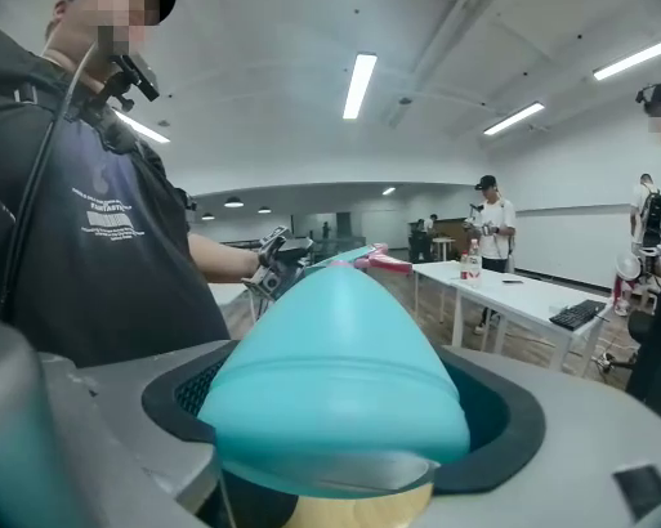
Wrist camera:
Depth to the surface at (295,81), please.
324.9 cm, roughly.
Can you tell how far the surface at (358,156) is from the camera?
Maybe 501.1 cm.
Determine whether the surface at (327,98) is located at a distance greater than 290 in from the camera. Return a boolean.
False
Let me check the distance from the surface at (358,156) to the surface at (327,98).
Close to 177.3 cm.
